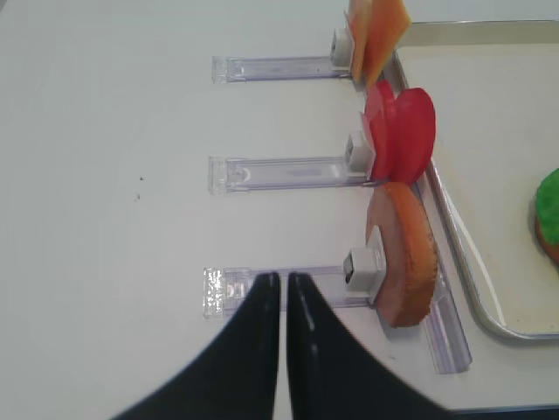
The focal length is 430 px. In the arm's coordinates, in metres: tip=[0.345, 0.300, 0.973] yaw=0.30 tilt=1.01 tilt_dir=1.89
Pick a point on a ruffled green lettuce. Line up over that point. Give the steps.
Ruffled green lettuce: at (544, 194)
Spot straight below the gripper: (290, 409)
Error right in the image: about 0.193 m
Error up in the image: about 0.135 m
Image right, in the arm's axes = (cos(yaw), sin(yaw)) = (cos(0.30), sin(0.30)) = (0.955, 0.296)
Image up, in the arm's axes = (-sin(yaw), cos(yaw)) = (-0.296, 0.955)
Move = error right * image right + error up * image up = 0.193 * (0.955, 0.296) + 0.135 * (-0.296, 0.955) = (0.144, 0.186) m
Target = tip + move = (0.345, 0.300) + (0.144, 0.186) = (0.489, 0.486) m
Distance to move = sqrt(0.144^2 + 0.186^2) = 0.235 m
Lined up to begin with (within 0.02 m)? 0.235 >= 0.02, so no
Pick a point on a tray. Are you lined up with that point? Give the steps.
Tray: at (495, 69)
Spot straight below the gripper: (290, 409)
Error right in the image: about 0.224 m
Error up in the image: about 0.319 m
Image right, in the arm's axes = (cos(yaw), sin(yaw)) = (cos(0.30), sin(0.30)) = (0.955, 0.296)
Image up, in the arm's axes = (-sin(yaw), cos(yaw)) = (-0.296, 0.955)
Move = error right * image right + error up * image up = 0.224 * (0.955, 0.296) + 0.319 * (-0.296, 0.955) = (0.119, 0.371) m
Target = tip + move = (0.345, 0.300) + (0.119, 0.371) = (0.464, 0.671) m
Distance to move = sqrt(0.119^2 + 0.371^2) = 0.390 m
Lined up (within 0.02 m)? 0.390 >= 0.02, so no
